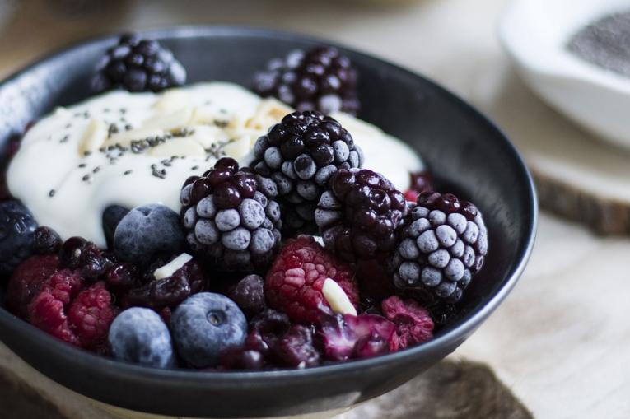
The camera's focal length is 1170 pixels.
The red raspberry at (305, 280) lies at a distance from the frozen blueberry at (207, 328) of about 1.0 inches.
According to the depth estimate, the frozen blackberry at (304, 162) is 9.4 inches from the camera.
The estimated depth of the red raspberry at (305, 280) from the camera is 9.3 inches.
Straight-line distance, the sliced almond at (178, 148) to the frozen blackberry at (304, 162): 1.5 inches.
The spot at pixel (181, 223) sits 9.6 inches from the camera.
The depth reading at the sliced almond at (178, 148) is 10.4 inches.
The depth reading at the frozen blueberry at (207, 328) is 8.8 inches.
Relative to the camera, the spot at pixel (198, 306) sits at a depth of 8.9 inches.
